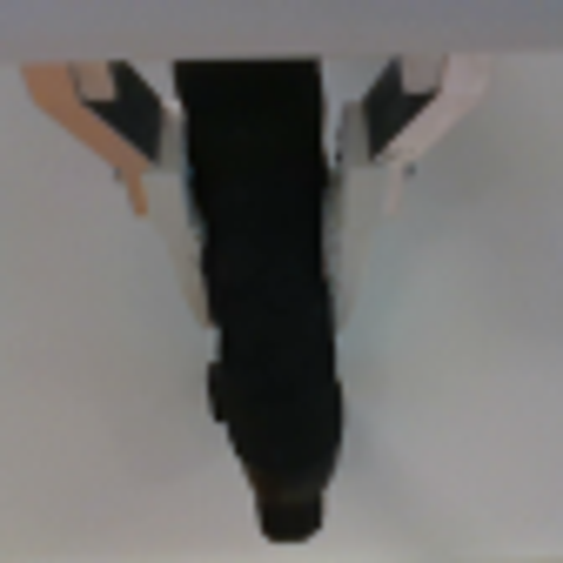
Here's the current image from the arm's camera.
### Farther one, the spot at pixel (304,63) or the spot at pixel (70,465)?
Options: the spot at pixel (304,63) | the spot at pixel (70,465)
the spot at pixel (70,465)

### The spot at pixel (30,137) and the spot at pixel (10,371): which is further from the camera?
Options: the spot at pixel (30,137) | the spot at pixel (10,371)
the spot at pixel (10,371)

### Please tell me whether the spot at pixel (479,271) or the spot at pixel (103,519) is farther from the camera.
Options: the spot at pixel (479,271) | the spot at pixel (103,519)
the spot at pixel (103,519)

